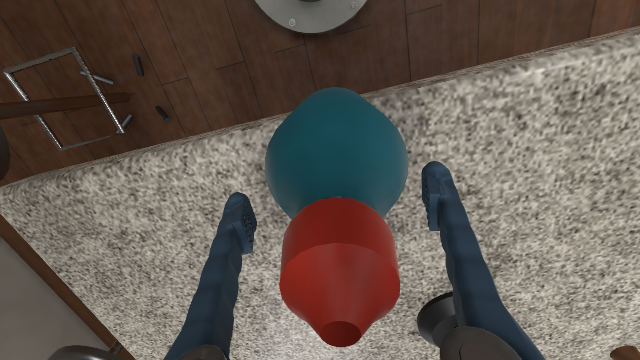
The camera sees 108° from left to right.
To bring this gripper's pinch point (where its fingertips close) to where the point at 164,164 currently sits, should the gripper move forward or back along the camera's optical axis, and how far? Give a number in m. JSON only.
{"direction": "forward", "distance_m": 0.044}

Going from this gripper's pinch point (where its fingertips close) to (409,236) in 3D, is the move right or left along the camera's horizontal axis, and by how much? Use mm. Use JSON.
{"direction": "right", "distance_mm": 82}

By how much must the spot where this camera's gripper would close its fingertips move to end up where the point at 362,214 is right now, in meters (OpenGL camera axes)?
(0.000, 0.003, 0.118)

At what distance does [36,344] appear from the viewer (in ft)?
5.283

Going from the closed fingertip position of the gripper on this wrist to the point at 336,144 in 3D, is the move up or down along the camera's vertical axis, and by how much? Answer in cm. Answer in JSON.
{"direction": "up", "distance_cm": 2.5}

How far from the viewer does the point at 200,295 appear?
96mm

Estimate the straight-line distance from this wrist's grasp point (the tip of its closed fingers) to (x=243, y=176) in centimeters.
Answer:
9.5

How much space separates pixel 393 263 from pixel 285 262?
0.080 ft

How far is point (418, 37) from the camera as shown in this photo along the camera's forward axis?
97.3cm

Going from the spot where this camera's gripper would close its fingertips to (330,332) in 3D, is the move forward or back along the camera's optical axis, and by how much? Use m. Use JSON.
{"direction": "back", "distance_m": 0.131}

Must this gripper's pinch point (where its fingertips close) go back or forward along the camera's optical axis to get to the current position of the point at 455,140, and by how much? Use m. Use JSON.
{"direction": "forward", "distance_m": 0.022}

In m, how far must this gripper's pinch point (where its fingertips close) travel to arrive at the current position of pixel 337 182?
0.101

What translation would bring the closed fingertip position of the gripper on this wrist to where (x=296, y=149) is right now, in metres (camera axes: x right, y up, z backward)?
(-0.020, 0.024, 0.083)

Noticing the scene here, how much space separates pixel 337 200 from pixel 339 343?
1.22 inches

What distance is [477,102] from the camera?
0.185 meters

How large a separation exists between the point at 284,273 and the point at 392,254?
25mm

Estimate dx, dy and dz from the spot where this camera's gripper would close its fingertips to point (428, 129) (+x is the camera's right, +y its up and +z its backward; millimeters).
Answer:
(80, 54, -19)

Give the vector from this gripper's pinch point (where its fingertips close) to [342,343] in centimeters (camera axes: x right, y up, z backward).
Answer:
(-0.6, -2.1, 13.0)

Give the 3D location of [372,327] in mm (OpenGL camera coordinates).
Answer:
(68, -191, -303)

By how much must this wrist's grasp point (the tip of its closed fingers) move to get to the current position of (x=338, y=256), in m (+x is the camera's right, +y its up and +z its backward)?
(-0.006, -0.004, 0.128)
